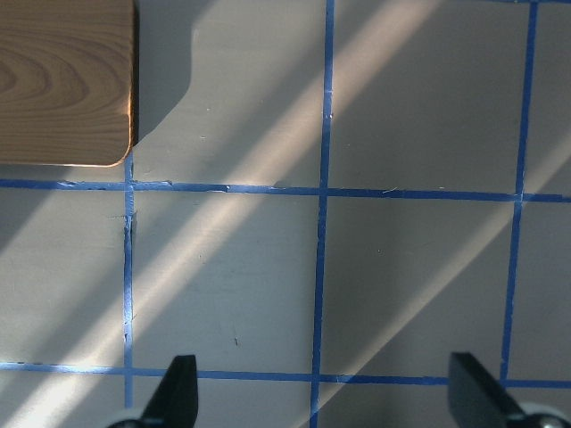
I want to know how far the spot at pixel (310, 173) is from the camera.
0.507m
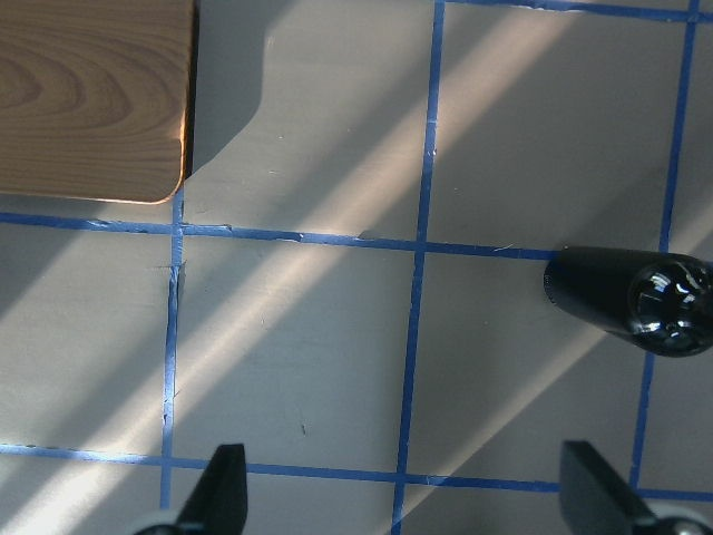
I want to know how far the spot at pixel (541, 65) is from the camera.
0.495m
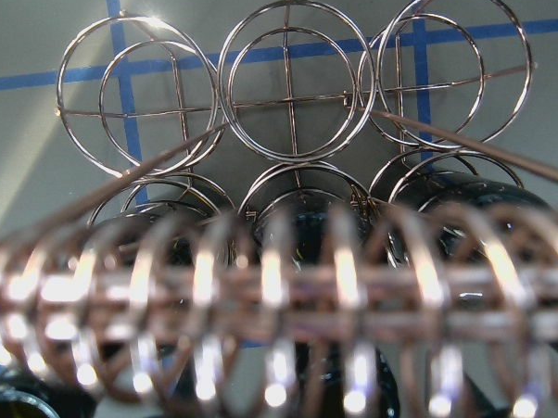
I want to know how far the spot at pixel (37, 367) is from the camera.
0.115m
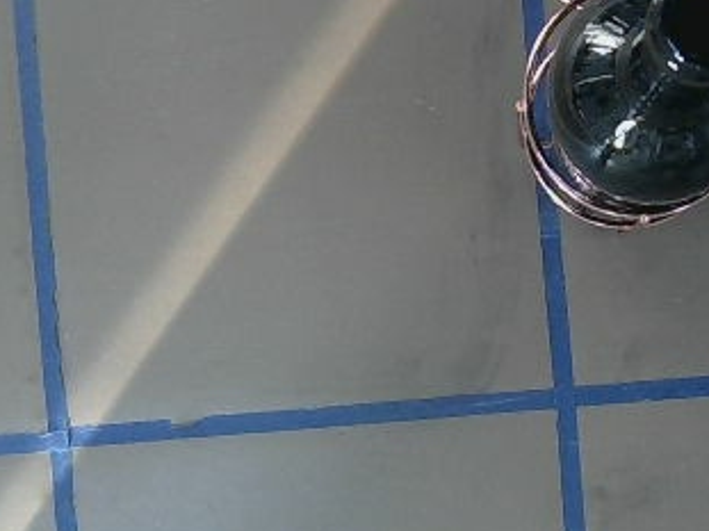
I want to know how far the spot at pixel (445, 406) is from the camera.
0.497m
